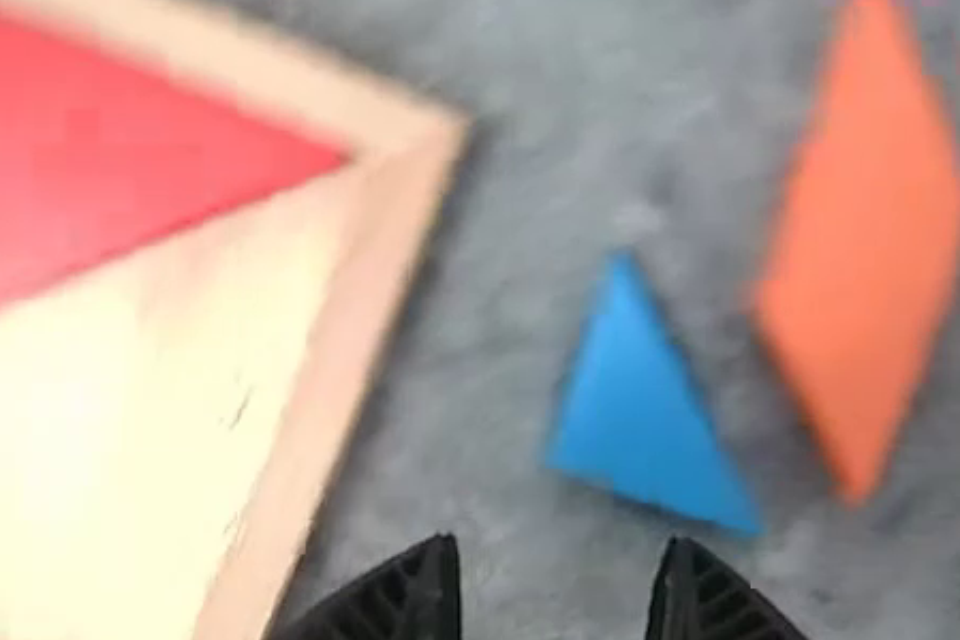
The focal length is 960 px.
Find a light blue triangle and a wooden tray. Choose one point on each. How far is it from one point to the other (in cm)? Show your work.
Light blue triangle: at (640, 405), depth ≈ 14.3 cm
Wooden tray: at (351, 332), depth ≈ 13.9 cm
Offset across the image ≈ 4.3 cm
Depth offset = 14.3 - 13.9 = 0.4 cm
Straight-line distance = √(offset across the image² + depth offset²) = √(4.3² + 0.4²) = 4.3 cm
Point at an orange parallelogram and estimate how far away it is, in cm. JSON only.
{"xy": [869, 238], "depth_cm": 13.8}
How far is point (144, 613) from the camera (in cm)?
15.4
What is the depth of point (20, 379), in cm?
14.6
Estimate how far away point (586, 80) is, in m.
0.142
